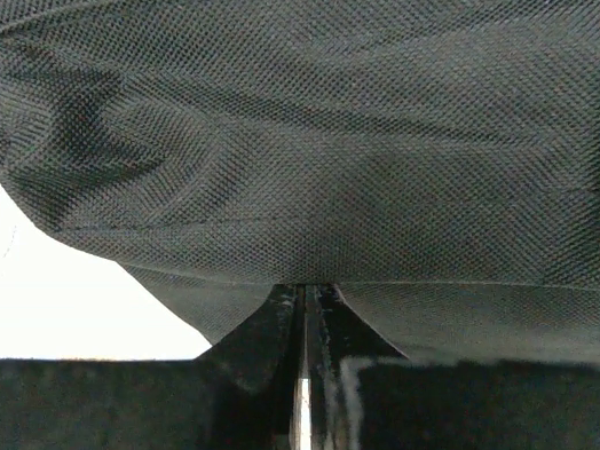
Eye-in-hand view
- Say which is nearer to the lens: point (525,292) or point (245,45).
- Point (245,45).
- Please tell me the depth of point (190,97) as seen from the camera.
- Around 10.5 cm.
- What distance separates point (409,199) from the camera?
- Around 10.5 cm.
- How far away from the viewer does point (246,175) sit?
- Around 10.8 cm.
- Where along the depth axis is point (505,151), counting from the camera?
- Around 9.8 cm.
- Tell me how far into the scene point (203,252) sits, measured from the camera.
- Around 11.4 cm.
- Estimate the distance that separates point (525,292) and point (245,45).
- Around 9.0 cm.
